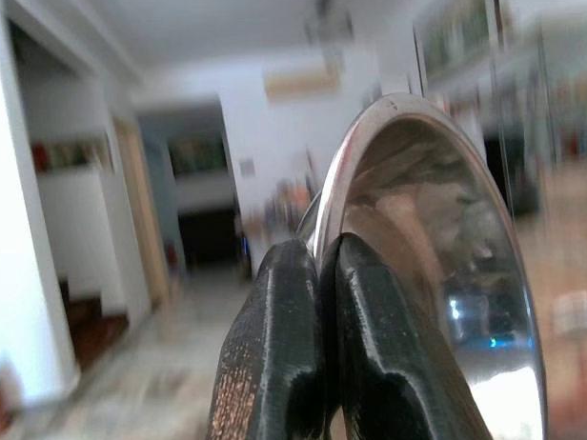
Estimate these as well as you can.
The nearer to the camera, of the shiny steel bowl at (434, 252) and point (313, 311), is point (313, 311).
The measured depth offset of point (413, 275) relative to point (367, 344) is 11 cm.
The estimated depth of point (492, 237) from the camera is 18 cm.
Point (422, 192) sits 17 cm from the camera.
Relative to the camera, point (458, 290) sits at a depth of 18 cm.
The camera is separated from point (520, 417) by 17 cm.
